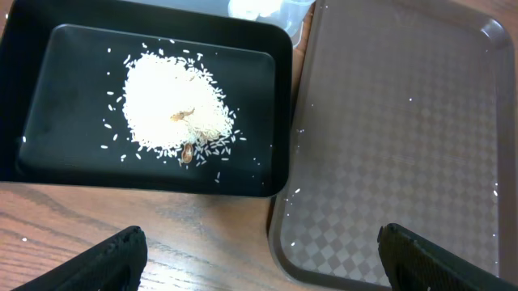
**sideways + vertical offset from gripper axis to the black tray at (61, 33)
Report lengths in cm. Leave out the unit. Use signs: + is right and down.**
-21.7, -5.8

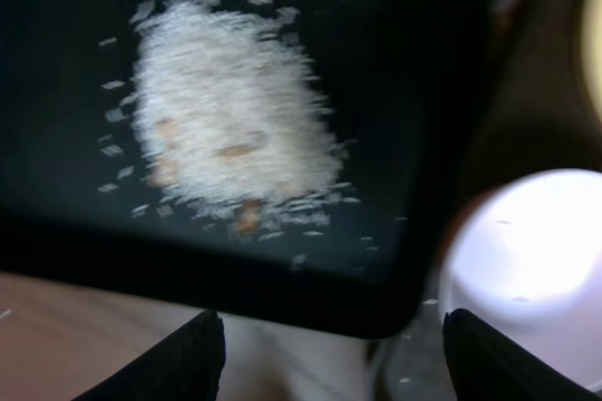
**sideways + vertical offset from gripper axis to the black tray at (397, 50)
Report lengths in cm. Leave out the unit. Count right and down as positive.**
+3.7, -5.9

